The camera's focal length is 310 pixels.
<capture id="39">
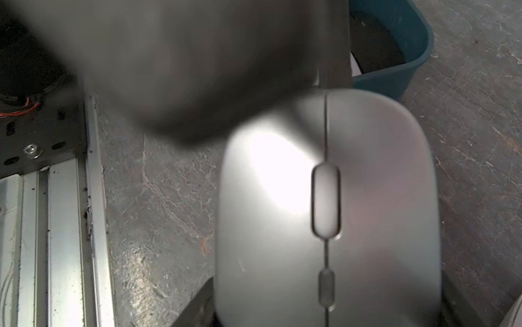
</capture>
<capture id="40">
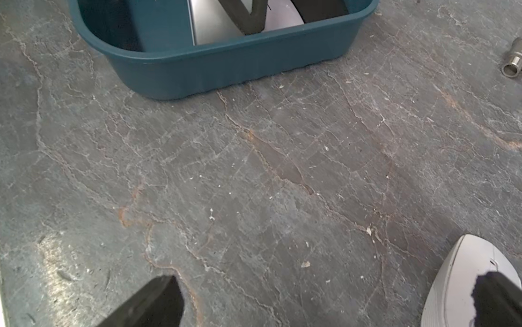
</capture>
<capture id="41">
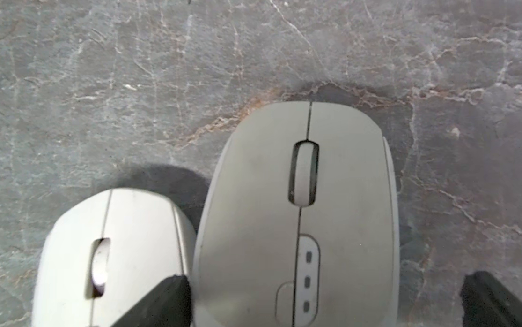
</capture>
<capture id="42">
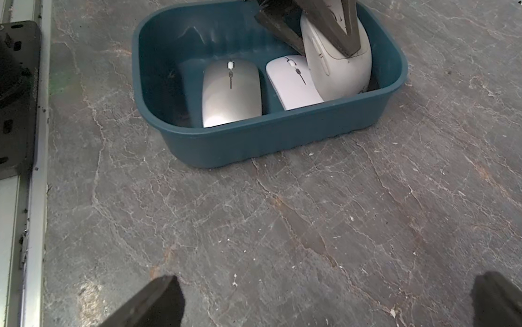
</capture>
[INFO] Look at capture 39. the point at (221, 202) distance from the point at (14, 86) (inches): 13
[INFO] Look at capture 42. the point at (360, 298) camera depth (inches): 9
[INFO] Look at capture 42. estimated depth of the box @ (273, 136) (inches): 11
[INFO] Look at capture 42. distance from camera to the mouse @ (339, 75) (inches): 11
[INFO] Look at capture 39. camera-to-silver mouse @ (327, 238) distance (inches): 3
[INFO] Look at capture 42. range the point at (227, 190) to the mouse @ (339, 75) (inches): 6
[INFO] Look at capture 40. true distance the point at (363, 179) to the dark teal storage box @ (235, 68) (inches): 5
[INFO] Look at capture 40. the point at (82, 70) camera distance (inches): 12
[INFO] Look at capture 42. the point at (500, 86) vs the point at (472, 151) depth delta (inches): 2
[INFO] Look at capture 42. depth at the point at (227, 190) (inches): 12
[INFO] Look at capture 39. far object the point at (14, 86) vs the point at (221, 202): point at (14, 86)
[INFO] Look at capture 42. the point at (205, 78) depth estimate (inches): 13
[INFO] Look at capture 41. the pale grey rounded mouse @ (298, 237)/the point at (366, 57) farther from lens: point at (366, 57)
